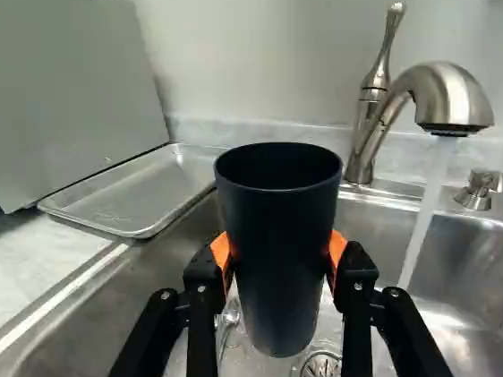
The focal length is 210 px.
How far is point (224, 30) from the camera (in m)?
0.45
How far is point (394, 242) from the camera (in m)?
0.38
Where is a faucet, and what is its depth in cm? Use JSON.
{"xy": [451, 101], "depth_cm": 15.6}
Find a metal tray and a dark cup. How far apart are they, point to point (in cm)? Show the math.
Metal tray: pixel (131, 201), depth ≈ 38.0 cm
Dark cup: pixel (292, 213), depth ≈ 10.6 cm
Gap across the image ≈ 26.9 cm
Depth gap = 38.0 - 10.6 = 27.4 cm
Total distance = √(gap across the image² + depth gap²) = √(26.9² + 27.4²) = 38.4 cm
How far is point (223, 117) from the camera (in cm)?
54.0
